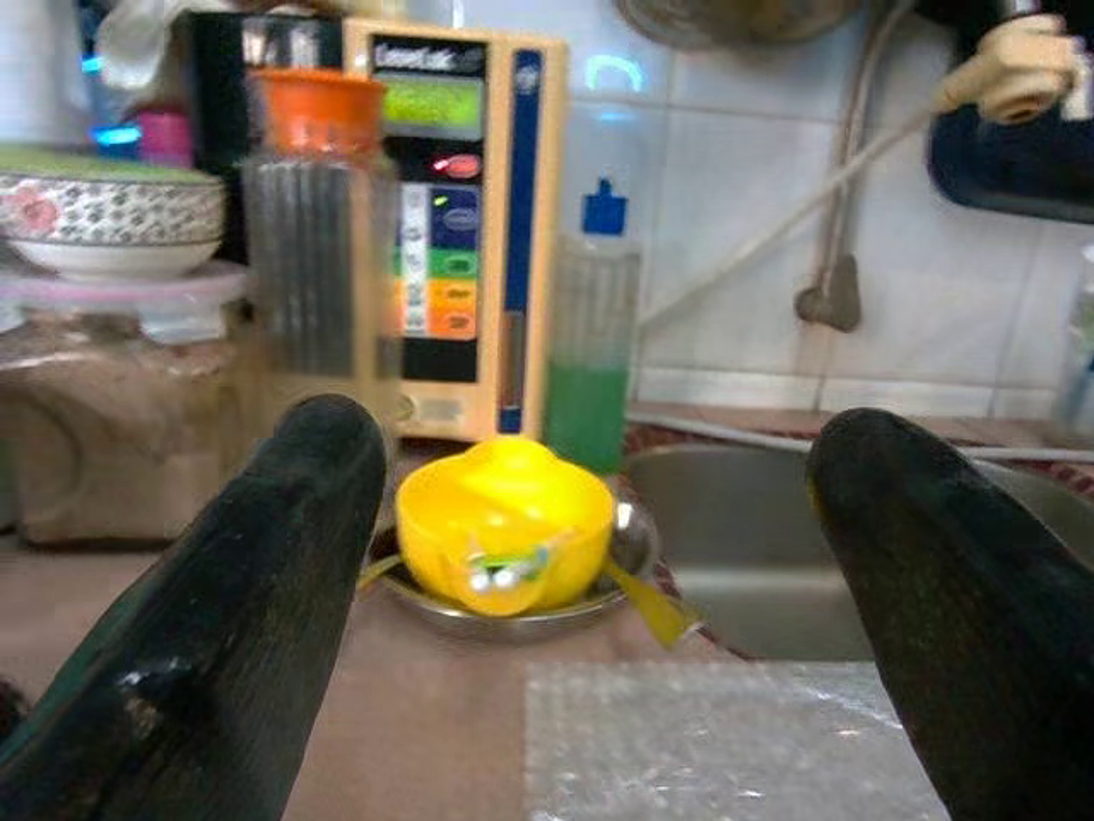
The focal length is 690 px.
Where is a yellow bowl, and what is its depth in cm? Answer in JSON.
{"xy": [503, 522], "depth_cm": 38.0}
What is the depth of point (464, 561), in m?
0.288
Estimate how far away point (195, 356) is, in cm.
34.5
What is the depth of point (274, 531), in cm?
6.8
